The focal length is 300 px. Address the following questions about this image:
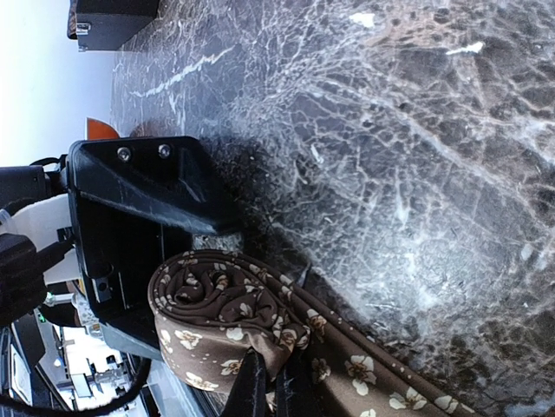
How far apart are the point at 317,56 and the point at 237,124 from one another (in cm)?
5.1

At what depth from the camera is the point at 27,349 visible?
0.702 m

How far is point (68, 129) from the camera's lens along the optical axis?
55.5 cm

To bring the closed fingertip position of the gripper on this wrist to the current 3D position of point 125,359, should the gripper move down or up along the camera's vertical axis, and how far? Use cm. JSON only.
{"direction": "down", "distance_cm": 178.6}

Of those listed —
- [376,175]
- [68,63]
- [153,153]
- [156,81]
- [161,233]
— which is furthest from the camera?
[68,63]

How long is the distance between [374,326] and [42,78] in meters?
0.727

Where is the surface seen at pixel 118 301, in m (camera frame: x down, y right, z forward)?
(0.053, -0.086, 0.150)

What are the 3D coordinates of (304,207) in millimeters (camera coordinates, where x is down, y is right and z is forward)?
(-1, 11, 92)

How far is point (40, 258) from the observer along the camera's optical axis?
112 millimetres

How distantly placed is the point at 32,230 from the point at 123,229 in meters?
0.054

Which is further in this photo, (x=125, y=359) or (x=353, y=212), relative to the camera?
(x=125, y=359)

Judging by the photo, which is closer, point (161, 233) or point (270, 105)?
point (270, 105)

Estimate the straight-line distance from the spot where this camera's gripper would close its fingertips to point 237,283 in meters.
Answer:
0.029

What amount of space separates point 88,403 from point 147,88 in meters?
3.927

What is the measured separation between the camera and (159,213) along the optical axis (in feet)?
0.322

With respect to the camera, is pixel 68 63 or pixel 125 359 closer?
pixel 68 63

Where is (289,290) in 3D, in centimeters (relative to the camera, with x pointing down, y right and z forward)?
(2.7, 0.7, 9.7)

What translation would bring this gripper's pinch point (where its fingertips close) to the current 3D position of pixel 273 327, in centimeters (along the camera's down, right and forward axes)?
(-1.6, 0.1, -0.8)

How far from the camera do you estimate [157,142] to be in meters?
0.131

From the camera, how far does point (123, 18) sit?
8.51 inches

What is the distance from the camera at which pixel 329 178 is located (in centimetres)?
8.2

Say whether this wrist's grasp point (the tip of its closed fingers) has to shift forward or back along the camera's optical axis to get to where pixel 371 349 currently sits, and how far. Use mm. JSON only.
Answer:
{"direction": "back", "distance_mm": 22}

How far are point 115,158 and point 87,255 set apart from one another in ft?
0.181

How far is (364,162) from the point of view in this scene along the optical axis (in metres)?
0.071

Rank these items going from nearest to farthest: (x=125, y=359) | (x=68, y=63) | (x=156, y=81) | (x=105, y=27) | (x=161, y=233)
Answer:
1. (x=161, y=233)
2. (x=156, y=81)
3. (x=105, y=27)
4. (x=68, y=63)
5. (x=125, y=359)

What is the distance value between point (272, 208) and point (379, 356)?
61mm

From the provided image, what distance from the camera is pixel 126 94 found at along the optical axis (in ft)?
1.190
